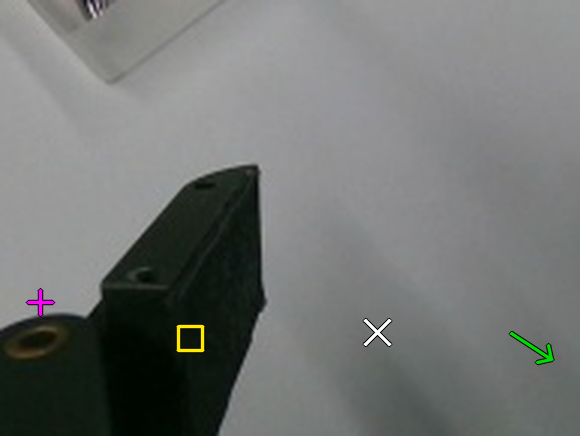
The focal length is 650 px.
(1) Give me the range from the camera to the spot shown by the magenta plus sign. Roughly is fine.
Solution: It's 15 centimetres away.
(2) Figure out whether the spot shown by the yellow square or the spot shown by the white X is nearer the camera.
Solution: Pretty sure it's the spot shown by the yellow square.
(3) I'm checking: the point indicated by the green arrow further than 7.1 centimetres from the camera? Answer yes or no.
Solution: yes
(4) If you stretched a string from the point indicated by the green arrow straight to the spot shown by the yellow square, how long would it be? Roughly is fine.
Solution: Around 8 centimetres, point to point.
